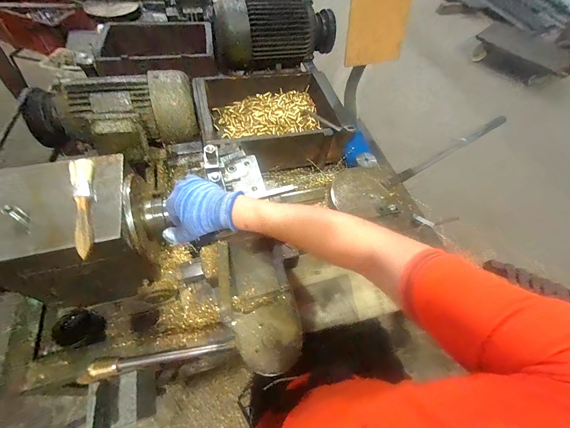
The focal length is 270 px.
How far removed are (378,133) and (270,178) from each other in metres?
1.89

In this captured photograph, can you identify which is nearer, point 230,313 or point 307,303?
point 230,313

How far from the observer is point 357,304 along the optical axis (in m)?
0.62

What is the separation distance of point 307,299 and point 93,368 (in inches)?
15.71

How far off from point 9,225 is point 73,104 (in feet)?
1.20

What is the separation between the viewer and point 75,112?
591mm

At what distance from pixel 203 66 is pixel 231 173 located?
510mm

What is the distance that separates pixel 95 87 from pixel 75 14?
3.055 ft

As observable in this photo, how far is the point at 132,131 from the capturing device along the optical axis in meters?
0.59

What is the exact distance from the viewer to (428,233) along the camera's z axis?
0.72 metres

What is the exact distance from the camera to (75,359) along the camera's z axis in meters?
0.54

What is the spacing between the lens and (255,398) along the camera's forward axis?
1.833ft

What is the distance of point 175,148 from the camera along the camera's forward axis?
0.85m

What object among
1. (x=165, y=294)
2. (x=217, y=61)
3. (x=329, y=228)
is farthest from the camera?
(x=217, y=61)

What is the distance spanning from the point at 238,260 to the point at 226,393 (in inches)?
36.54

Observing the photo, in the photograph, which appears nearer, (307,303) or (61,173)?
(61,173)

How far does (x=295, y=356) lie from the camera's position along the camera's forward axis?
0.41 m

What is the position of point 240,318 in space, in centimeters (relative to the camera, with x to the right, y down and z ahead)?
(-7.2, 16.9, 43.4)

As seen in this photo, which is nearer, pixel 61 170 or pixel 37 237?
pixel 37 237

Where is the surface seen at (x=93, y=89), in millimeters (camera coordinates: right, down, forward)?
(-421, -272, 590)

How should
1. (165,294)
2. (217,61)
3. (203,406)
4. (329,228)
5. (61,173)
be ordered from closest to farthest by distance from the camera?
(329,228)
(61,173)
(165,294)
(217,61)
(203,406)

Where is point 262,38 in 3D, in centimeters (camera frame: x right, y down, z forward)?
(-7.0, -54.8, 84.0)

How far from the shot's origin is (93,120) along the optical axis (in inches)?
22.22
